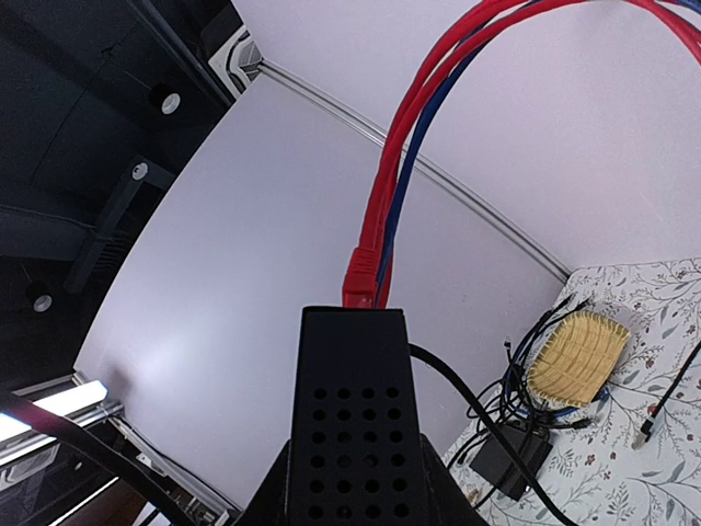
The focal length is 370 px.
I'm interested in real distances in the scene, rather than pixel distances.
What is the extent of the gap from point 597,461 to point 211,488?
0.91 metres

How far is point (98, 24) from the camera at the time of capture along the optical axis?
1.85 metres

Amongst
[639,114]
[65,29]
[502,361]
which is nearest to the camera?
[639,114]

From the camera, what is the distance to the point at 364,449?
0.07 metres

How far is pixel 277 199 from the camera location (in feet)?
2.84

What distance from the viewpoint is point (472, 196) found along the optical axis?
82.8 centimetres

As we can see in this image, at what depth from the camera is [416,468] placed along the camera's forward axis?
6.6 cm

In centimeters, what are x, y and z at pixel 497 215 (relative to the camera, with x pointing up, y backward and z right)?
(10.7, -82.4, 34.0)

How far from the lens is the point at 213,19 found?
2.26 m

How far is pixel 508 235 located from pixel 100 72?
294.8cm

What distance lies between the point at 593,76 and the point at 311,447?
1.367 feet

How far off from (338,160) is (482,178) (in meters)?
0.34

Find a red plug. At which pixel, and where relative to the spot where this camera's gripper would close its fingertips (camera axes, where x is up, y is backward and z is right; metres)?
(362,279), offset (0.047, -0.020, 0.002)

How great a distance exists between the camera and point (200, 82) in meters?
2.37

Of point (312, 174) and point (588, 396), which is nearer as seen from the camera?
point (588, 396)

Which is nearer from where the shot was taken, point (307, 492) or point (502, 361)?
point (307, 492)

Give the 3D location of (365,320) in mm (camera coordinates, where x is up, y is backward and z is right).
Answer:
(-15, -94, 3)

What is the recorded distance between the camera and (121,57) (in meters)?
2.21
